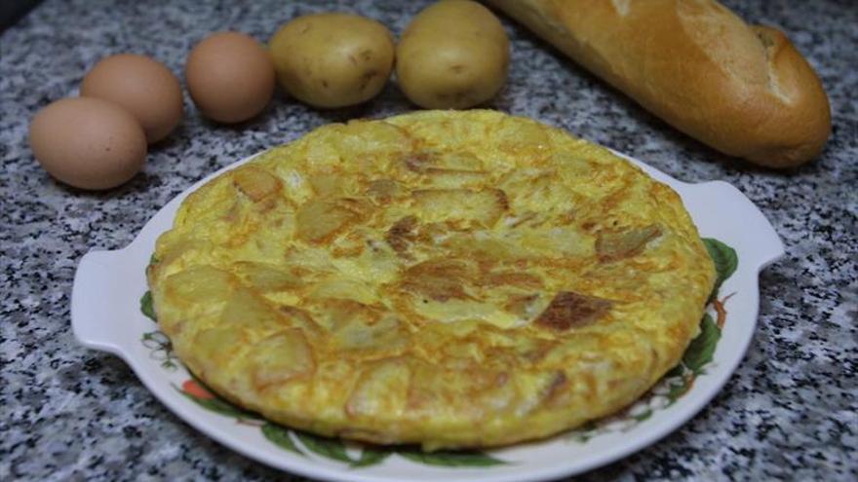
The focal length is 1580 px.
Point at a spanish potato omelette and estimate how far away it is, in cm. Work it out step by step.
Location: (432, 282)
Edges: (151, 282), (713, 278)
Span in pixels = √((713 - 151)² + (282 - 278)²) = 562 px
True span ≈ 22.8 cm
Depth = focal length · true span / span in pixels = 1580 · 22.8 / 562 = 64.1 cm
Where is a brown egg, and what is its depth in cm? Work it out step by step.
Location: (88, 142)
Edges: (30, 129), (145, 156)
Span in pixels = √((145 - 30)² + (156 - 129)²) = 118 px
True span ≈ 5.8 cm
Depth = focal length · true span / span in pixels = 1580 · 5.8 / 118 = 77.7 cm
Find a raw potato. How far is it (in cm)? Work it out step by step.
Location: (332, 58)
Edges: (272, 56), (392, 59)
Span in pixels = √((392 - 272)² + (59 - 56)²) = 120 px
True span ≈ 6.5 cm
Depth = focal length · true span / span in pixels = 1580 · 6.5 / 120 = 85.6 cm
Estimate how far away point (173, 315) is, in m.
0.63
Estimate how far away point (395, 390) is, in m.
0.58
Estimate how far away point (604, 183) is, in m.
0.71
